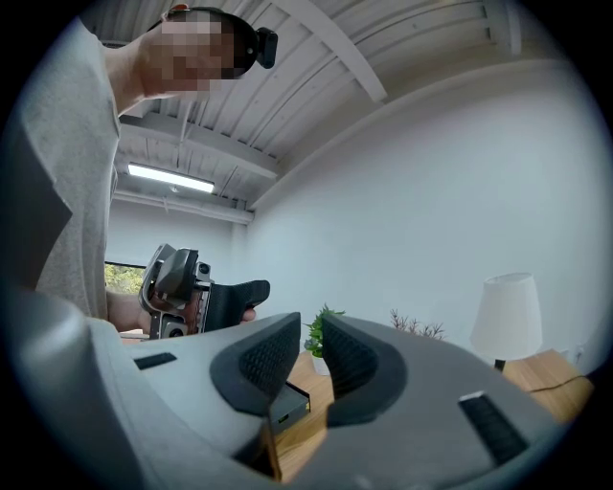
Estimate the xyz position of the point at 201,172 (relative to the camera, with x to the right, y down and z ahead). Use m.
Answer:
(-1.964, -1.330, 2.198)

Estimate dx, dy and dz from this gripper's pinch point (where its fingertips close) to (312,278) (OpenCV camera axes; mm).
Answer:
(71, 320, 1394)

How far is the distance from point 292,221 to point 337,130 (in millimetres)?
1202

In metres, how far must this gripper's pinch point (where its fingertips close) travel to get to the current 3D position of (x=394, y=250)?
1.05

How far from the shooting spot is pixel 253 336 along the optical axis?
2.63 inches

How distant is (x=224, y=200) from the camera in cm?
312.9

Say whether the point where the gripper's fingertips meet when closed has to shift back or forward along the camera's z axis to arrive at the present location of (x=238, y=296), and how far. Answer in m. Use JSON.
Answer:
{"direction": "forward", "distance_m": 0.079}

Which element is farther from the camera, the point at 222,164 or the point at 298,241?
the point at 222,164

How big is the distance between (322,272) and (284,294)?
27.77 inches

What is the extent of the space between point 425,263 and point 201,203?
3295 mm

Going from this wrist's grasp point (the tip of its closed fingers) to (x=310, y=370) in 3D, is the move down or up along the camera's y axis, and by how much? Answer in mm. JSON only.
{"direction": "down", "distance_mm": 509}

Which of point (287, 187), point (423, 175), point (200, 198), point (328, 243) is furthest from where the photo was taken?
point (200, 198)

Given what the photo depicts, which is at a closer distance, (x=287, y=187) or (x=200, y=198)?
(x=287, y=187)

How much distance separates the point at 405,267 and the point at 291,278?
126.5 cm

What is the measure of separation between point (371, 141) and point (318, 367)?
1677 mm

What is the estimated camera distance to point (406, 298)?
83.4 centimetres

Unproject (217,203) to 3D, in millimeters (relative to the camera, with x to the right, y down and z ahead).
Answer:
(-2074, -945, 3012)

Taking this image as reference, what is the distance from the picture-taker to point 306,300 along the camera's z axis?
1541 mm

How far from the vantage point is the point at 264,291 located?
0.583 feet

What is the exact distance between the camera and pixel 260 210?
2.72 metres

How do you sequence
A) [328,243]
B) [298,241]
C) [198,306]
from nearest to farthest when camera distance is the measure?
[198,306]
[328,243]
[298,241]

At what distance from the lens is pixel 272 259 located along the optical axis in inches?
84.10

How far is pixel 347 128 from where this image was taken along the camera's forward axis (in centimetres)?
120.1

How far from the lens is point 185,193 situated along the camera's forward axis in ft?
8.23

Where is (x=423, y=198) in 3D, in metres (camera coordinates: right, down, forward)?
(0.793, -0.306, 0.800)

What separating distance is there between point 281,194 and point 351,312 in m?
1.89

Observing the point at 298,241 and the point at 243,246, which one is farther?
the point at 243,246
